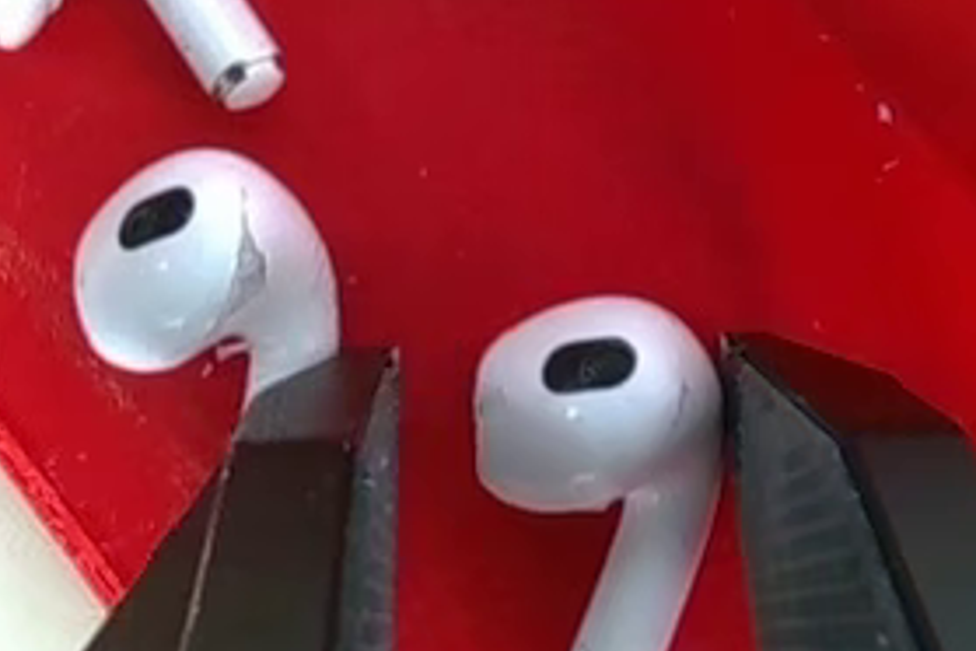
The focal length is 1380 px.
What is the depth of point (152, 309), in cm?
10.7
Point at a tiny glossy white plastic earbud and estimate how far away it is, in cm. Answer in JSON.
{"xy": [204, 257], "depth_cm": 10.7}
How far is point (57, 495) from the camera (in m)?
0.116
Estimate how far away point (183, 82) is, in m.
0.123
